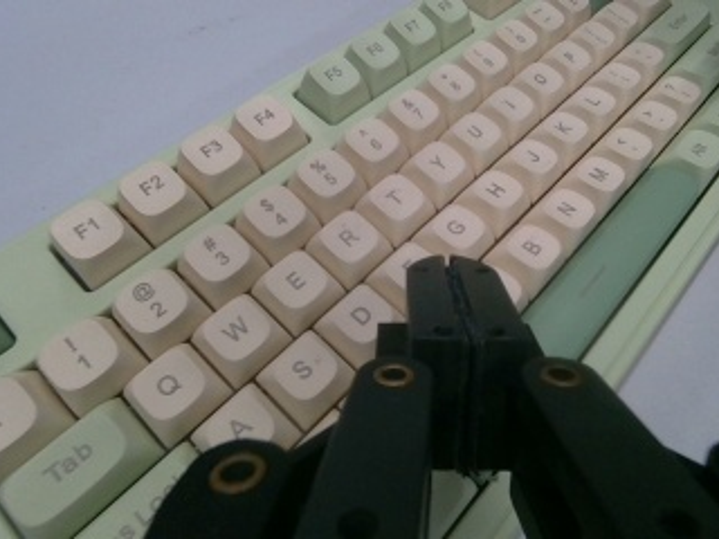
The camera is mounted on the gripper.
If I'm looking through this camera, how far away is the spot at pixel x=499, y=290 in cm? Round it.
approximately 9 cm

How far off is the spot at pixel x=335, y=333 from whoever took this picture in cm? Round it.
approximately 12 cm

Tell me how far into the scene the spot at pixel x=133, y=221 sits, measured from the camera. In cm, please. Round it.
approximately 14 cm

